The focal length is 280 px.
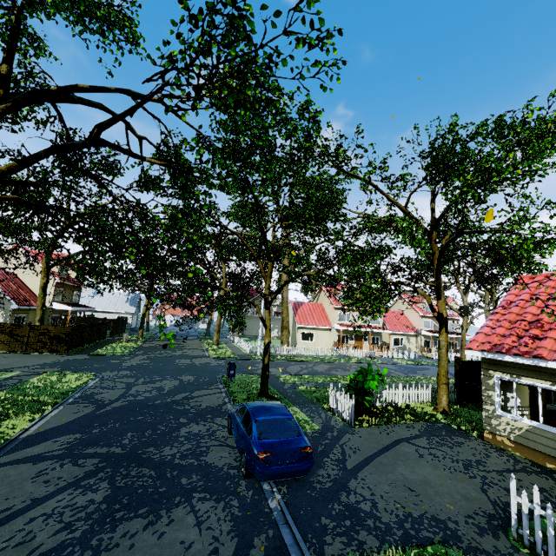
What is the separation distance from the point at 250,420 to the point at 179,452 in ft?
7.53

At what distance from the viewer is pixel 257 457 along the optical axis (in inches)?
262

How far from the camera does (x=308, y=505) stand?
6.34 metres

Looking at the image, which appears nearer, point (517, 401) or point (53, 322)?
point (517, 401)

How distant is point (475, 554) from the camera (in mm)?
5152

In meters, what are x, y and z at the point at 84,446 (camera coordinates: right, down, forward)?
(-5.71, 4.99, 8.21)

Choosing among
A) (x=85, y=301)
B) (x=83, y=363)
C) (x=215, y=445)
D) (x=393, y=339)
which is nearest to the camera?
(x=215, y=445)

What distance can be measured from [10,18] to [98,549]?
1282 centimetres

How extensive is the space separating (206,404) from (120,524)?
756 centimetres

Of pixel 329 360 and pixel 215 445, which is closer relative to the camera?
pixel 215 445

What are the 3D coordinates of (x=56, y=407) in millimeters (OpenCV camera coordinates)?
(-8845, 5141, 11078)

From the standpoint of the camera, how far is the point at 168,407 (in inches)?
477

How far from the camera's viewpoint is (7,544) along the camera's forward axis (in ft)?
15.6

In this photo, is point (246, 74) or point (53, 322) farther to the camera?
point (53, 322)

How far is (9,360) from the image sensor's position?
62.1 feet

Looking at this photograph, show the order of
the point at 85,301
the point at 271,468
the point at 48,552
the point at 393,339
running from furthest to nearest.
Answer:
the point at 85,301
the point at 393,339
the point at 271,468
the point at 48,552

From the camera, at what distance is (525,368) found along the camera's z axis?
31.3 feet

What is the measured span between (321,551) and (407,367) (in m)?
28.2

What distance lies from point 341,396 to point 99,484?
8911 millimetres

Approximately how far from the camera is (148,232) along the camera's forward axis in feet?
20.6

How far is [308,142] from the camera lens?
11.6 m

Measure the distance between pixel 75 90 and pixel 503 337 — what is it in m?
16.5

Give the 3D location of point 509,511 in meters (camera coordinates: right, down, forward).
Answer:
(5.35, 5.39, 6.42)
